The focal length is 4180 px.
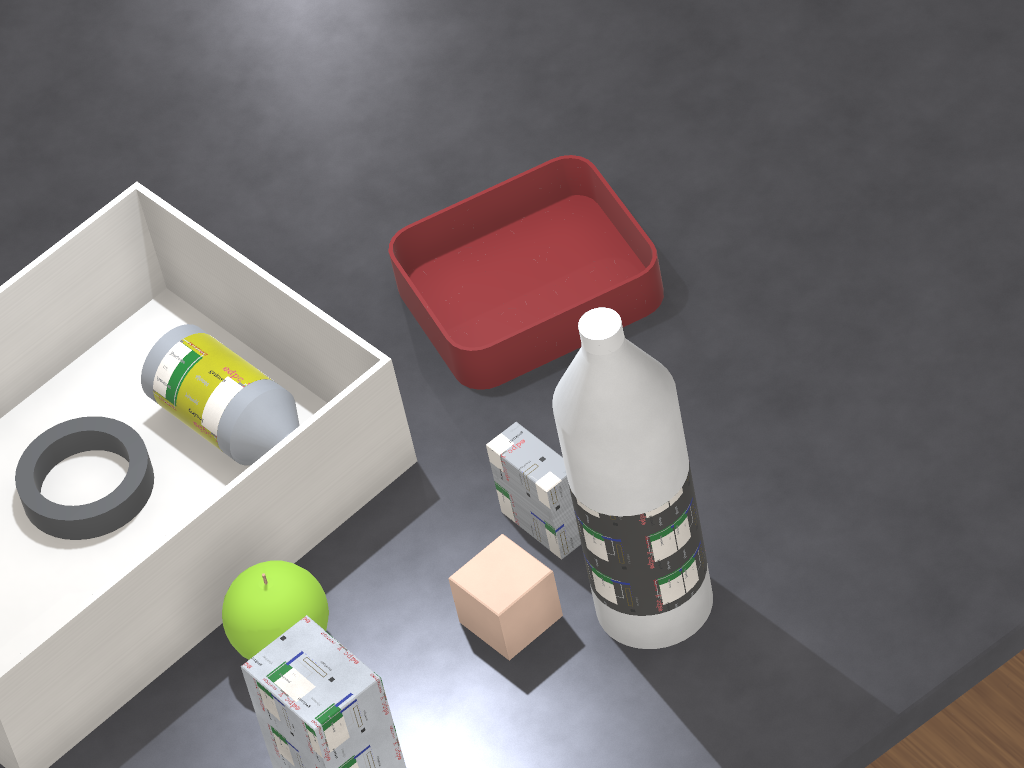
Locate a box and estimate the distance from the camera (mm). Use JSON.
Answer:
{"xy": [534, 488], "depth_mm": 3102}

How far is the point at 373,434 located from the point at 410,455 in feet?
0.189

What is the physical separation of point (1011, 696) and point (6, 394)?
1025 millimetres

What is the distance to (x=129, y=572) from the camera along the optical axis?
3.043 m

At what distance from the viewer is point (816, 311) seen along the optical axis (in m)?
3.274

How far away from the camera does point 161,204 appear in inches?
129.46

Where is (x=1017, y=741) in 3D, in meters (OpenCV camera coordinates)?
(0.456, 0.323, 3.773)

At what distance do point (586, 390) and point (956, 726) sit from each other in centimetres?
101.1

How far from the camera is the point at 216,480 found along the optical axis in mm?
3246

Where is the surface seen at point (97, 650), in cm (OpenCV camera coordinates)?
(-30.4, 19.5, 306.1)

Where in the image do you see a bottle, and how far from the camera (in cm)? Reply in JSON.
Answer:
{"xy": [218, 394], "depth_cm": 321.7}

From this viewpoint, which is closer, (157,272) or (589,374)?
(589,374)

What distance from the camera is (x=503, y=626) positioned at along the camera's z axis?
306.1 cm

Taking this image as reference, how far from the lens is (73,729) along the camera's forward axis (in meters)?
3.087

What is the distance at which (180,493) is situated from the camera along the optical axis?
10.639 feet

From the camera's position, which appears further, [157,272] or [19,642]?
[157,272]

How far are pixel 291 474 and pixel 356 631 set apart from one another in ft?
0.418

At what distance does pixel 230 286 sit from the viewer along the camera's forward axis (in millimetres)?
3282

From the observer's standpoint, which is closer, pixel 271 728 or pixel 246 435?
pixel 271 728
